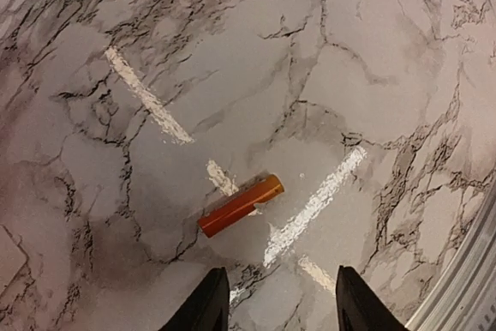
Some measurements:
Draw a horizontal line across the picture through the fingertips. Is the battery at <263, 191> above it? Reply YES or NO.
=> YES
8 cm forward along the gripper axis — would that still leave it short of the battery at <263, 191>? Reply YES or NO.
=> NO
